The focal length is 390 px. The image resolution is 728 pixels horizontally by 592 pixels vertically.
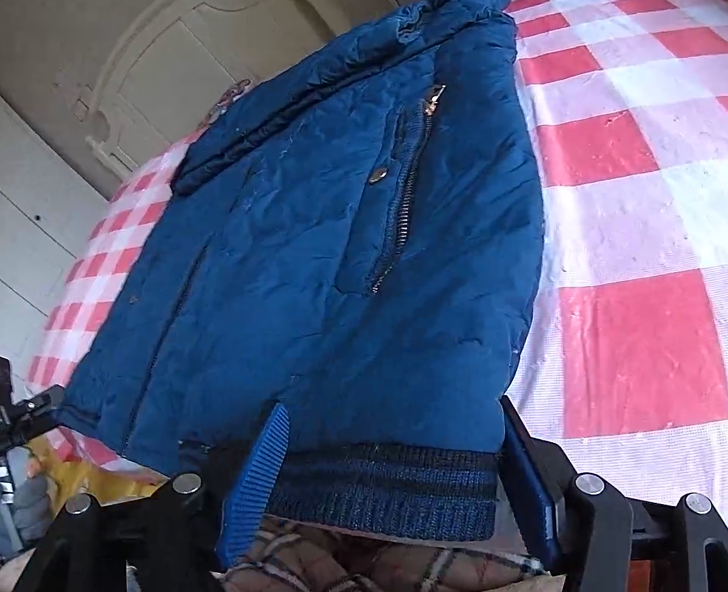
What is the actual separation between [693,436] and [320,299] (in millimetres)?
152

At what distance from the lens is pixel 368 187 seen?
0.211m

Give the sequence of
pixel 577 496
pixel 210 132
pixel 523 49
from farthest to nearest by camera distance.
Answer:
pixel 210 132 → pixel 523 49 → pixel 577 496

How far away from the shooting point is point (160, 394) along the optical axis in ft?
0.673

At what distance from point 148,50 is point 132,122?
1.433 feet

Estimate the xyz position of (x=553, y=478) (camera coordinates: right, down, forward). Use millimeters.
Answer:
(41, 40, 73)

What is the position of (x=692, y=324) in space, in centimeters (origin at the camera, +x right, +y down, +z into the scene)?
(10.4, 0.8, 9.2)

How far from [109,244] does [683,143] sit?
0.836 m

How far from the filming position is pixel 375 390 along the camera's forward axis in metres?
0.113

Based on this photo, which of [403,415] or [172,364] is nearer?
[403,415]

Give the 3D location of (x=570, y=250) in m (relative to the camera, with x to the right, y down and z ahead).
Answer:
(0.079, -0.018, 0.135)

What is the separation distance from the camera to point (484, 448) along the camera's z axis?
0.091m

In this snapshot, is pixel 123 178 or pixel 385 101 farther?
pixel 123 178

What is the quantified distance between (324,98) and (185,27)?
1250 mm

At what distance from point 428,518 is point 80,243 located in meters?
2.545

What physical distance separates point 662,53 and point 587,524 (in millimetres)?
280

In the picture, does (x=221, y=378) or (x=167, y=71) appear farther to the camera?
(x=167, y=71)

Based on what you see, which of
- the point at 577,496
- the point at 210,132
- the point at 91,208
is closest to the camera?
the point at 577,496

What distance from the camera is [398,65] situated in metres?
0.303

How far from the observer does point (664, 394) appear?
88mm

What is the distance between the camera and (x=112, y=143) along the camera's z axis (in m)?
1.635

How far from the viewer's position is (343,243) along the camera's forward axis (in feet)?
0.631

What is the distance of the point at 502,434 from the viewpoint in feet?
0.308
